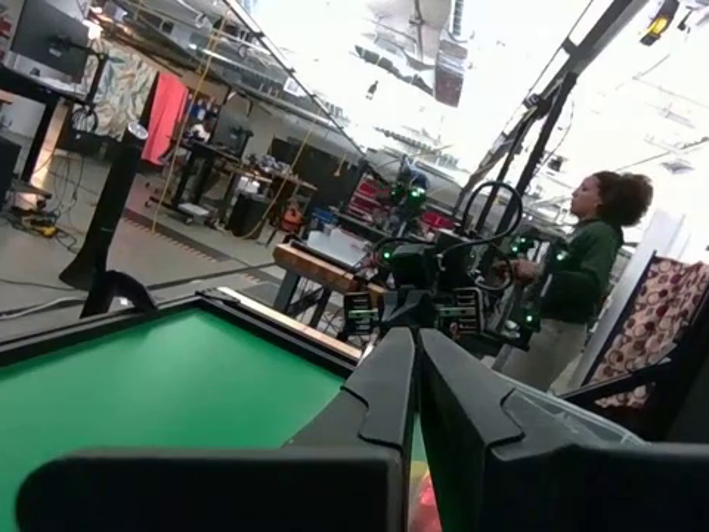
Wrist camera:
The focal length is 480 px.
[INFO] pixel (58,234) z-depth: 12.1 ft.
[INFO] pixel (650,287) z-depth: 16.0 ft.
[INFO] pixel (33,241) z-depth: 11.0 ft.
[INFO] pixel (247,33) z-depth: 17.8 ft.
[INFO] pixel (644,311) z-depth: 16.0 ft.
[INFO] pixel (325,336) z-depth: 3.0 ft.
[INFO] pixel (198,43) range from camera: 17.6 ft.
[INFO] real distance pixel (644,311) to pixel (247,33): 17.3 ft.
